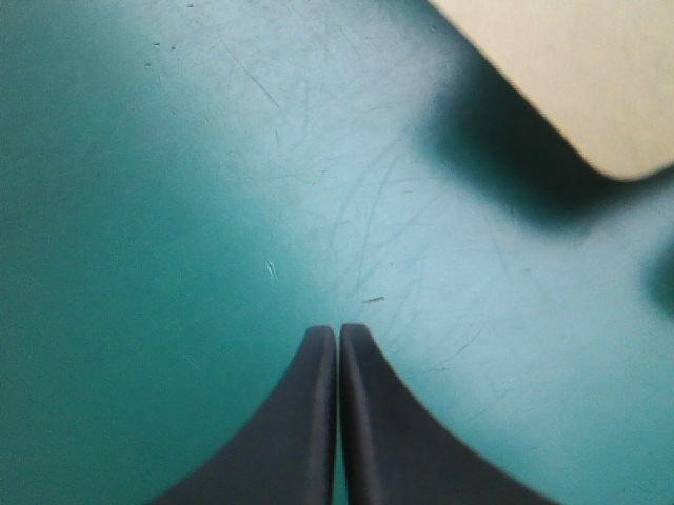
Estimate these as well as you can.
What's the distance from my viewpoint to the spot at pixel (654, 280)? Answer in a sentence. The camera sees the spot at pixel (654, 280) at a depth of 22 centimeters.
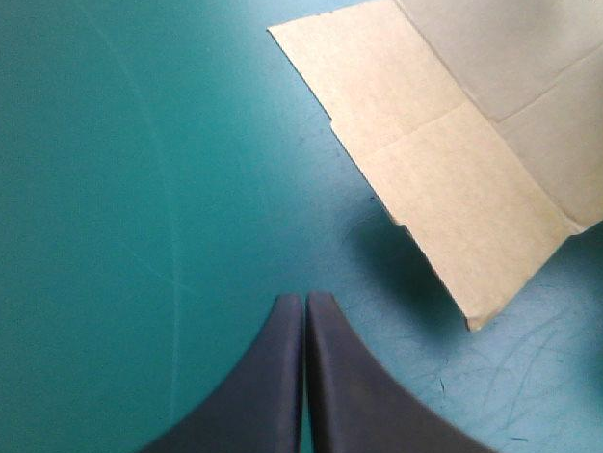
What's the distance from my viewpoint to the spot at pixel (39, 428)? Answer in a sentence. The camera sees the spot at pixel (39, 428) at a depth of 36 centimeters.
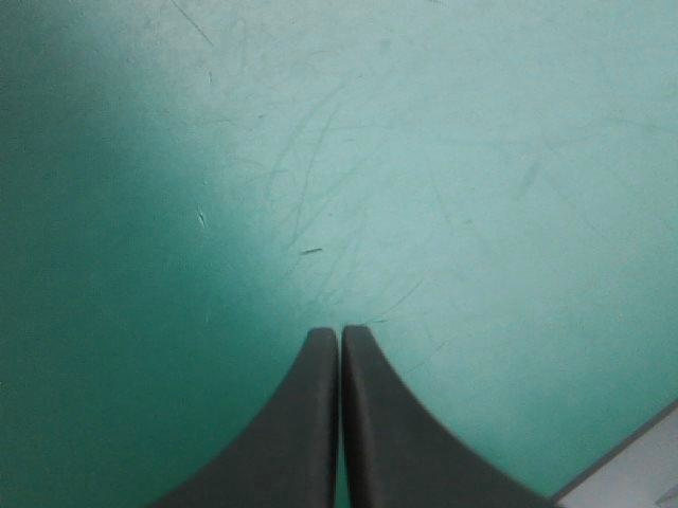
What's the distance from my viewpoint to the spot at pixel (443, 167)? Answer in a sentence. The camera sees the spot at pixel (443, 167) at a depth of 23 centimeters.
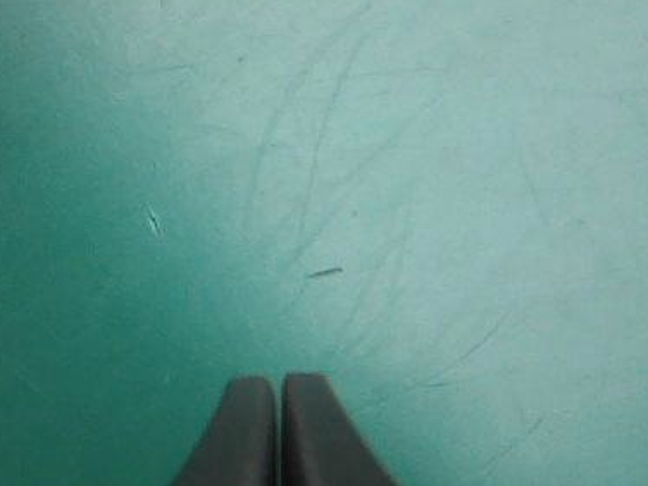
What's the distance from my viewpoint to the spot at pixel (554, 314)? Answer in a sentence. The camera sees the spot at pixel (554, 314) at a depth of 23 centimeters.
